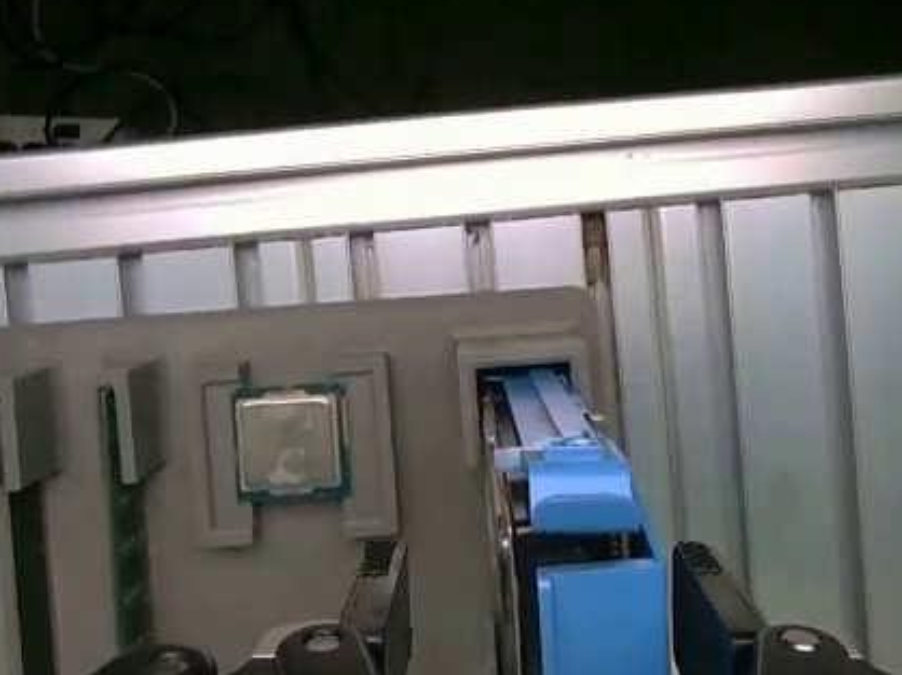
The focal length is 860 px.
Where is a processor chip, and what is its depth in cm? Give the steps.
Position in the image: (290, 430)
Opposite edges: (288, 389), (292, 497)
Apparent span = sqrt((292 - 288)^2 + (497 - 389)^2) = 108 px
True span: about 3.5 cm
Depth = focal length * true span / apparent span = 860 * 3.5 / 108 = 27.9 cm
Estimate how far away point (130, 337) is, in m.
0.28
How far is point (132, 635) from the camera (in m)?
0.27
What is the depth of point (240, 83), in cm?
111.4
